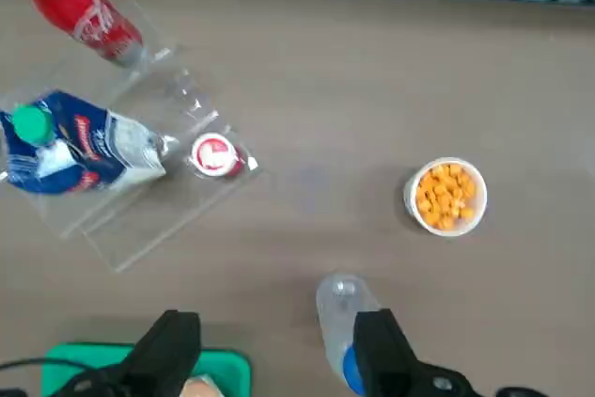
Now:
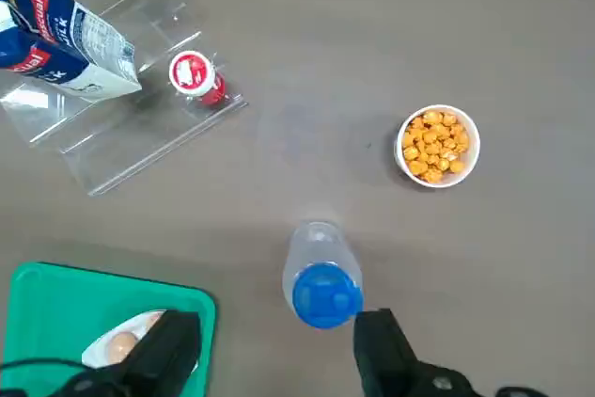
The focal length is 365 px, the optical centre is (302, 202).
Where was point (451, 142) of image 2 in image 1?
[460, 191]
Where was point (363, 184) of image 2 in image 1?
[379, 234]
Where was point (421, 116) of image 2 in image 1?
[430, 170]
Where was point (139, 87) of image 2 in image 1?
[164, 172]
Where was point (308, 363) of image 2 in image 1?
out of view
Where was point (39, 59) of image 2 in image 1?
[91, 182]
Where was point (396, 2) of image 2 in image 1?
[393, 62]
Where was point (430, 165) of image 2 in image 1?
[442, 214]
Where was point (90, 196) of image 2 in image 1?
[116, 272]
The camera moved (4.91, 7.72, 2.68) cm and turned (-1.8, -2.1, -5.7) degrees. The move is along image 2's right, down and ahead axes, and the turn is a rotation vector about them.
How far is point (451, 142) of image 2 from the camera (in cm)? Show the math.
Same point in image 1: (460, 191)
Lens distortion: small
With the camera's turn undone = (460, 191) rotated by (1.8, 2.1, 5.7) degrees = (477, 196)
Parallax in y = 196 - 142 = 54 px
Pixels from centre = 196 - 202 = -6 px
Depth = (focal length · move down - pixels from centre · move ahead) / parallax = (365 · 7.72 - (-6) · 2.68) / 54 = (2817.8 - (-16.08)) / 54 = 2833.88 / 54 = 52.5 cm
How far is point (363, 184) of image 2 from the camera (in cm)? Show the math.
Same point in image 1: (379, 234)
Lens distortion: small
With the camera's turn undone = (379, 234) rotated by (1.8, 2.1, 5.7) degrees = (390, 231)
Parallax in y = 231 - 184 = 47 px
Pixels from centre = 231 - 202 = 29 px
Depth = (focal length · move down - pixels from centre · move ahead) / parallax = (365 · 7.72 - 29 · 2.68) / 47 = (2817.8 - 77.72) / 47 = 2740.08 / 47 = 58.3 cm
